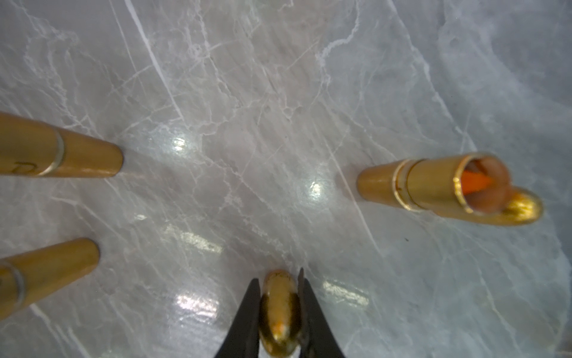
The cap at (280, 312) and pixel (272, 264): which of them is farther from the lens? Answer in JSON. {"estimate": "pixel (272, 264)"}
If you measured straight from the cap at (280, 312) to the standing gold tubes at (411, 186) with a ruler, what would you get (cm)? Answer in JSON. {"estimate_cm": 6.5}
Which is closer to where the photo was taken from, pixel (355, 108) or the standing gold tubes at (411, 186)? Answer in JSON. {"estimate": "standing gold tubes at (411, 186)"}
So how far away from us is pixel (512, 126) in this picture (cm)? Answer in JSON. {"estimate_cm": 11.7}
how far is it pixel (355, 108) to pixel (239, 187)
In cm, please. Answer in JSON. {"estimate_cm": 7.7}
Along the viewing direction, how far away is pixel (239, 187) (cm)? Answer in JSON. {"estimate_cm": 10.9}
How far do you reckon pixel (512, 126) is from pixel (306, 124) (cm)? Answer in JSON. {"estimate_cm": 12.2}
